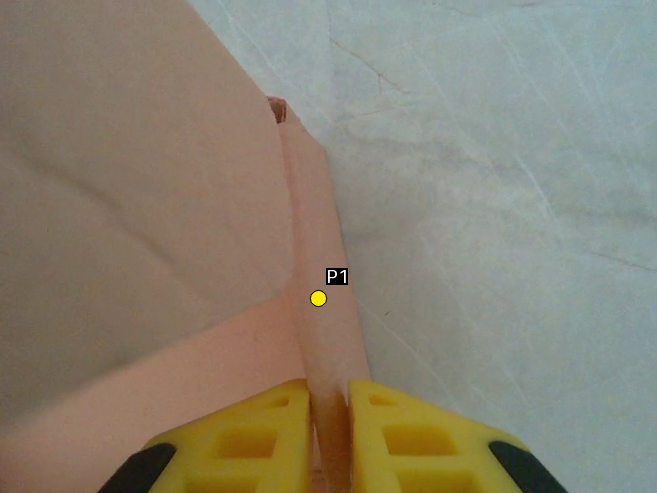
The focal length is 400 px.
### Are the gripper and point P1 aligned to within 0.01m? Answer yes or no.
no

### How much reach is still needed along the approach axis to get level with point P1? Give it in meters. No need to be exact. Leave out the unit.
0.01

